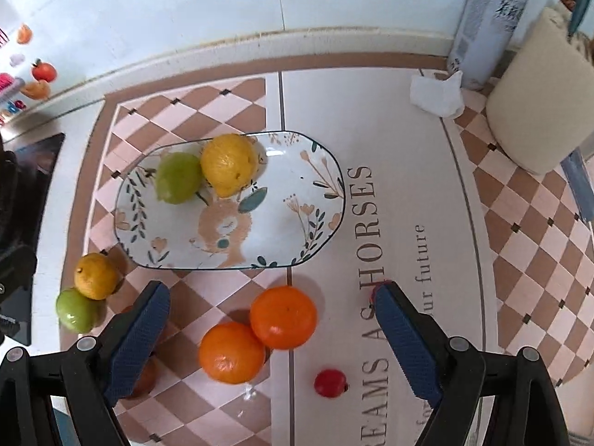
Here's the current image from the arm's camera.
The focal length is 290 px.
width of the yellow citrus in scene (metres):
0.06
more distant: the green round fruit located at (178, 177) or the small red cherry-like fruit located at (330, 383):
green round fruit
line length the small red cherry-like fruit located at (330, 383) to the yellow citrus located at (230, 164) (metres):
0.24
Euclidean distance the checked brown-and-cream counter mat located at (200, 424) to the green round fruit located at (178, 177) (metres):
0.28
